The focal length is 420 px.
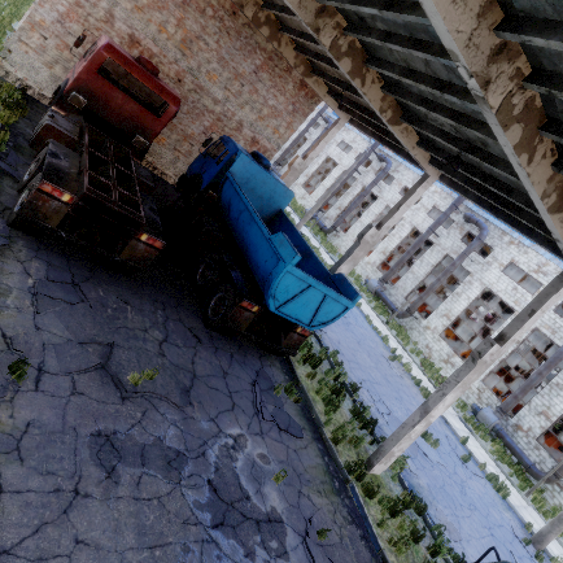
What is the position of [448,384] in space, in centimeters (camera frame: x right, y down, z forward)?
(443, 265, 1101)

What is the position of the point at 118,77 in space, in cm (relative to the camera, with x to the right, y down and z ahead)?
(-629, -801, 1587)

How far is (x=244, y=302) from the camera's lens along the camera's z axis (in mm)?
10774

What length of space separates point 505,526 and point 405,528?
26.9ft

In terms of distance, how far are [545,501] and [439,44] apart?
23118mm

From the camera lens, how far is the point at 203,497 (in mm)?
7342

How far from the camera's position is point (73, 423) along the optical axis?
670 cm

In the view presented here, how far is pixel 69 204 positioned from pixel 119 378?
3629 millimetres

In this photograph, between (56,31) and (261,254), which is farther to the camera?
(56,31)

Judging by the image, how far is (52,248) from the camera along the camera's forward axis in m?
9.47

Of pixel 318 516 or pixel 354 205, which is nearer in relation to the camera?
pixel 318 516

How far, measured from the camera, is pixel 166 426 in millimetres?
7941

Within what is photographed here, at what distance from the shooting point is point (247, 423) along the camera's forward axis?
31.6 feet

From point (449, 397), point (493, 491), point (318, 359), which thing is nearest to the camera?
point (449, 397)

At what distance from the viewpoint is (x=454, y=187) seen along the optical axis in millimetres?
13831

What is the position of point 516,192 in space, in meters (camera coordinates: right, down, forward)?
(6.11, -2.31, 10.03)

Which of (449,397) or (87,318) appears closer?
(87,318)

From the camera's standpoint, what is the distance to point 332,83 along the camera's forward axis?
15.7 metres

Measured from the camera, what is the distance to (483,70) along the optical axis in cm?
539

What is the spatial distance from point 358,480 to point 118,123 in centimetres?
1260

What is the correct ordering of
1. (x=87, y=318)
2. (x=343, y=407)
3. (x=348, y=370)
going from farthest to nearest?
(x=348, y=370) → (x=343, y=407) → (x=87, y=318)

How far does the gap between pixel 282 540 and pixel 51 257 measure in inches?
279

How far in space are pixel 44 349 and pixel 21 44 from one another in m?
12.8
